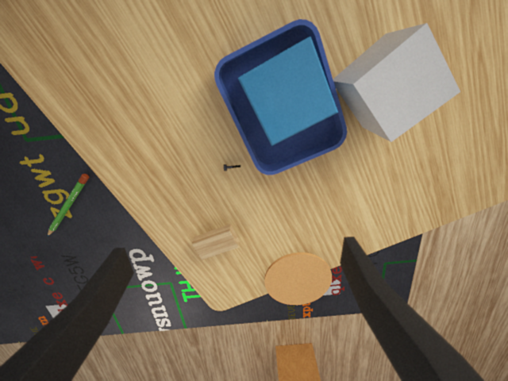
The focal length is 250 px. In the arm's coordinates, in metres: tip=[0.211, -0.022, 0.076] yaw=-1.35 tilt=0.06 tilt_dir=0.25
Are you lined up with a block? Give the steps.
Block: at (289, 92)
Where the gripper would land: (243, 148)
Error right in the image ≈ 0.037 m
Error up in the image ≈ 0.057 m
Image right, in the arm's axes = (cos(yaw), sin(yaw)) = (cos(-1.35), sin(-1.35)) = (0.219, -0.976)
Image up, in the arm's axes = (-sin(yaw), cos(yaw)) = (0.976, 0.219)
Move = error right × image right + error up × image up = 0.037 × (0.219, -0.976) + 0.057 × (0.976, 0.219) = (0.064, -0.024) m
Goal = tip + move = (0.211, -0.022) + (0.064, -0.024) = (0.275, -0.046) m
Length of the move = √(0.064² + (-0.024)²) = 0.068 m
Lined up (within 0.02 m)? 0.068 ≥ 0.02, so no
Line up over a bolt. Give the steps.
Bolt: at (230, 167)
Where the gripper would land: (243, 148)
Error right in the image ≈ -0.015 m
Error up in the image ≈ -0.018 m
Image right, in the arm's axes = (cos(yaw), sin(yaw)) = (cos(-1.35), sin(-1.35)) = (0.219, -0.976)
Image up, in the arm's axes = (-sin(yaw), cos(yaw)) = (0.976, 0.219)
Move = error right × image right + error up × image up = -0.015 × (0.219, -0.976) + (-0.018) × (0.976, 0.219) = (-0.021, 0.011) m
Goal = tip + move = (0.211, -0.022) + (-0.021, 0.011) = (0.190, -0.011) m
Length of the move = √((-0.021)² + 0.011²) = 0.024 m
Already lined up (within 0.02 m)? 0.024 ≥ 0.02, so no
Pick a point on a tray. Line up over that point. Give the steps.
Tray: at (298, 143)
Where the gripper would land: (243, 148)
Error right in the image ≈ 0.056 m
Error up in the image ≈ 0.003 m
Image right, in the arm's axes = (cos(yaw), sin(yaw)) = (cos(-1.35), sin(-1.35)) = (0.219, -0.976)
Image up, in the arm's axes = (-sin(yaw), cos(yaw)) = (0.976, 0.219)
Move = error right × image right + error up × image up = 0.056 × (0.219, -0.976) + 0.003 × (0.976, 0.219) = (0.015, -0.054) m
Goal = tip + move = (0.211, -0.022) + (0.015, -0.054) = (0.226, -0.076) m
Length of the move = √(0.015² + (-0.054)²) = 0.056 m
Already lined up (within 0.02 m)? 0.056 ≥ 0.02, so no
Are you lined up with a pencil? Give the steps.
Pencil: at (68, 202)
Where the gripper would land: (243, 148)
Error right in the image ≈ -0.196 m
Error up in the image ≈ -0.050 m
Image right, in the arm's axes = (cos(yaw), sin(yaw)) = (cos(-1.35), sin(-1.35)) = (0.219, -0.976)
Image up, in the arm's axes = (-sin(yaw), cos(yaw)) = (0.976, 0.219)
Move = error right × image right + error up × image up = -0.196 × (0.219, -0.976) + (-0.050) × (0.976, 0.219) = (-0.092, 0.180) m
Goal = tip + move = (0.211, -0.022) + (-0.092, 0.180) = (0.119, 0.158) m
Length of the move = √((-0.092)² + 0.180²) = 0.202 m
Lined up (within 0.02 m)? 0.202 ≥ 0.02, so no
